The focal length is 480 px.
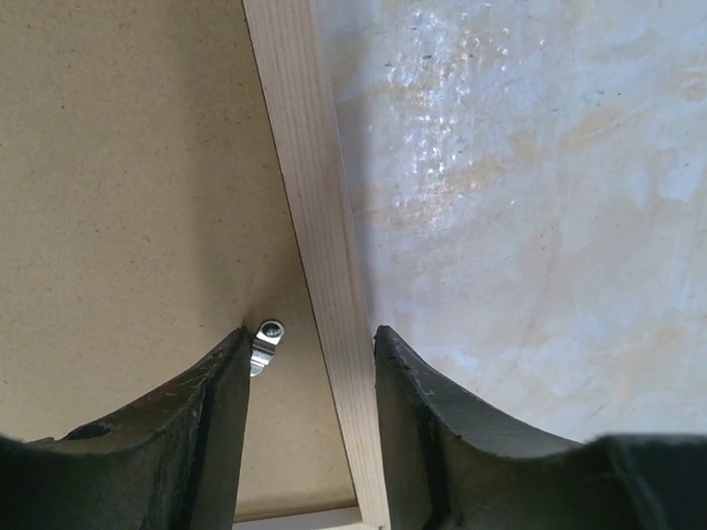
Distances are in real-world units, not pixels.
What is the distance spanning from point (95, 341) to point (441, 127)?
13.4 centimetres

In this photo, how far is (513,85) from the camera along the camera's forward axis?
0.130 meters

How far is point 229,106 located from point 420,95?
52mm

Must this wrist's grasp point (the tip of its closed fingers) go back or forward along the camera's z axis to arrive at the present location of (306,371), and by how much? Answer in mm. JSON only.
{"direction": "forward", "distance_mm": 24}

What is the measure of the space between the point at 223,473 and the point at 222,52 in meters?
0.101

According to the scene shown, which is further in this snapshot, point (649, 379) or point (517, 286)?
point (649, 379)

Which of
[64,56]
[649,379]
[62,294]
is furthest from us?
[649,379]

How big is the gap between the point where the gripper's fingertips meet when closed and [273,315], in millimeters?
19

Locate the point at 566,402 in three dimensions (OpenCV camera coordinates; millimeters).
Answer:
(82, 53, 188)

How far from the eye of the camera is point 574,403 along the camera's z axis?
0.189m

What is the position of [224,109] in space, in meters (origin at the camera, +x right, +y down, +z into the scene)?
(-0.035, -0.042, 0.129)

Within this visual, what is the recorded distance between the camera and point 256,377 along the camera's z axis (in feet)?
0.565

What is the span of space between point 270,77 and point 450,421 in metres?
0.096

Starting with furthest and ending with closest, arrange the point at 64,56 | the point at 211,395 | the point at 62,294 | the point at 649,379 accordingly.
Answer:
1. the point at 649,379
2. the point at 62,294
3. the point at 64,56
4. the point at 211,395

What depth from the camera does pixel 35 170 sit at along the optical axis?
0.132 metres

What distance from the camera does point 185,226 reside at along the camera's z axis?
14.3cm

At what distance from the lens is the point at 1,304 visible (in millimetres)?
152

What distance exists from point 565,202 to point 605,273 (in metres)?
0.032

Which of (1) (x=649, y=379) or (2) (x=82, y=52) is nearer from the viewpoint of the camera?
(2) (x=82, y=52)

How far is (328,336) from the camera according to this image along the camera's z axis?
16.3 cm

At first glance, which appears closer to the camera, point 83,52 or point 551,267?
point 83,52

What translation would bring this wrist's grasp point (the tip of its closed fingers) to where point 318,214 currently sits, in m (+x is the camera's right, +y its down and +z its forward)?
(0.003, -0.036, -0.005)

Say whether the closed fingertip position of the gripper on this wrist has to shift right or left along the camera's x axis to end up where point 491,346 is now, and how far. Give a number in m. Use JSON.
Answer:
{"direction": "right", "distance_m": 0.062}

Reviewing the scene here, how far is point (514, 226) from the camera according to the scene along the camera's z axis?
0.492 ft

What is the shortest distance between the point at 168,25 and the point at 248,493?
176mm

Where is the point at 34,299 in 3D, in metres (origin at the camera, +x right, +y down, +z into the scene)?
(-0.106, 0.012, 0.152)

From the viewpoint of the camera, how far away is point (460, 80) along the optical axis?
0.419ft
